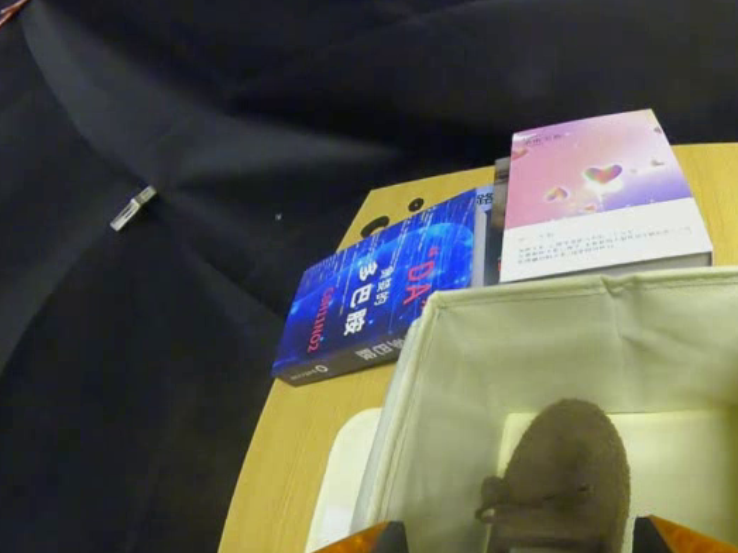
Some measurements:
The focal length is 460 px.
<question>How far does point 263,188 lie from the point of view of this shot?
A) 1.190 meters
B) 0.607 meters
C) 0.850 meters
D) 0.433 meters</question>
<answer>C</answer>
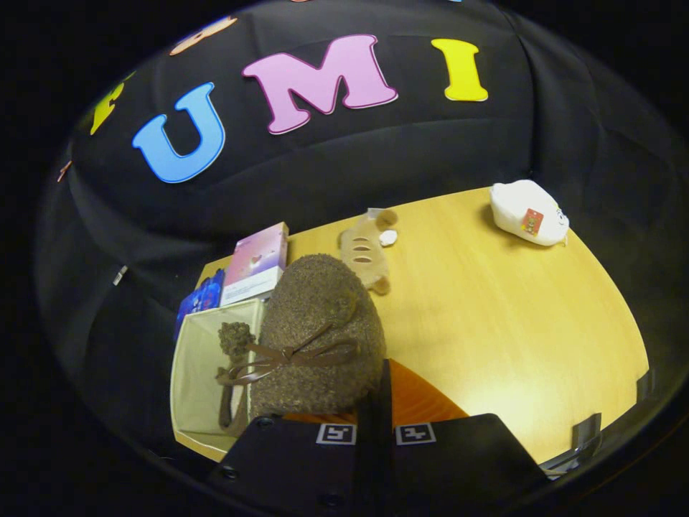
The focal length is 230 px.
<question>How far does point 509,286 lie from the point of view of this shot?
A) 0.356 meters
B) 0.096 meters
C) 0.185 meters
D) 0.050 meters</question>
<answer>A</answer>
